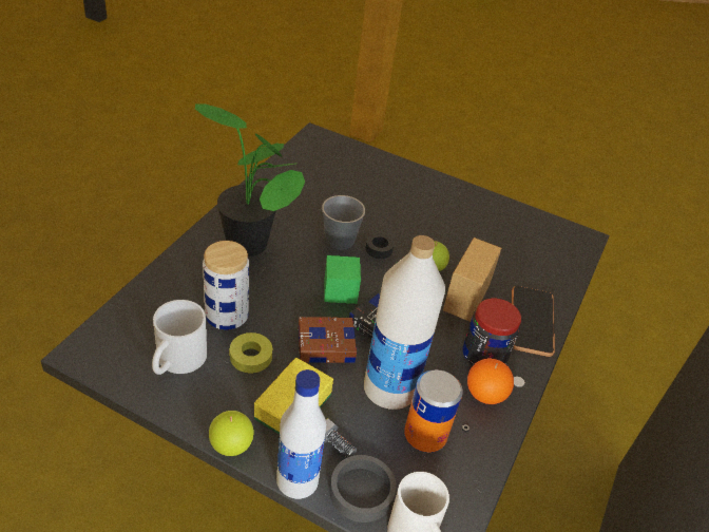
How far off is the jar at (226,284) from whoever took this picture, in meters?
1.17m
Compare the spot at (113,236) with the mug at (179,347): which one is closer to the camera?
The mug at (179,347)
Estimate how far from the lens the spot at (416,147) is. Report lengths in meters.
2.93m
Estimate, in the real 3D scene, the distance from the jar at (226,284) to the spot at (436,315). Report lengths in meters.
0.34m
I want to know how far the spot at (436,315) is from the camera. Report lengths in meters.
1.05m
